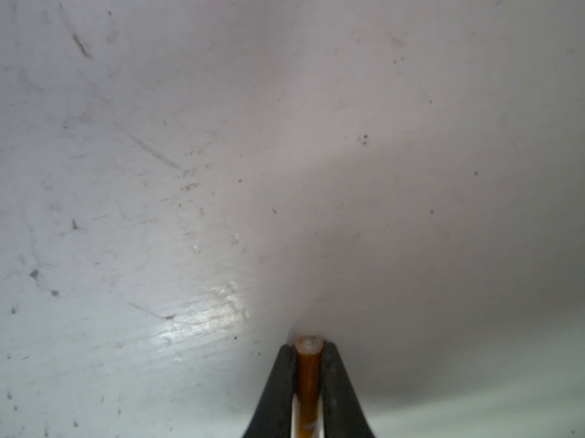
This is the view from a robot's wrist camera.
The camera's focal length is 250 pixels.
Question: Tell me if pixel [511, 122] is beyond 5 centimetres from the camera. (yes/no)
Answer: Yes

Question: closer to camera: pixel [67, 304] or pixel [480, 37]?
Answer: Pixel [480, 37]

Question: If you stretched a string from pixel [544, 391] straight to pixel [382, 129], how long would it be, in cm?
Answer: 11.4 centimetres

Question: 20 centimetres — is pixel [122, 111] closer than that to the camera? (yes/no)
Answer: Yes

